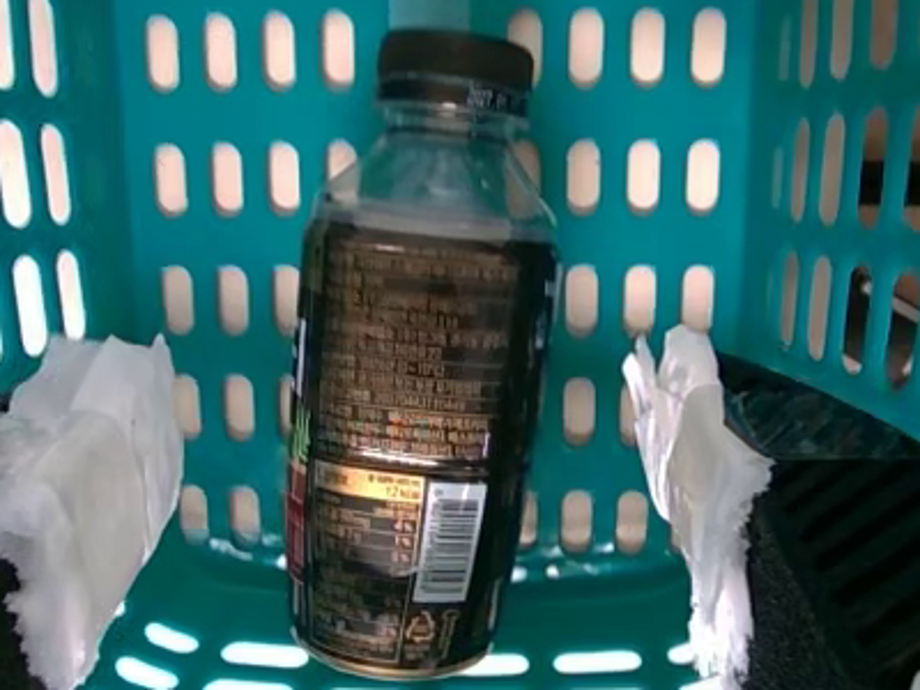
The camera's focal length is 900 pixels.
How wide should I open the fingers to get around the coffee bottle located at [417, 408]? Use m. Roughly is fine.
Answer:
0.06 m
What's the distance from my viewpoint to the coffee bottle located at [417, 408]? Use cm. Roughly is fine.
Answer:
22 cm
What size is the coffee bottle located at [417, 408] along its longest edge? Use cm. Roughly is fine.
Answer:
16 cm
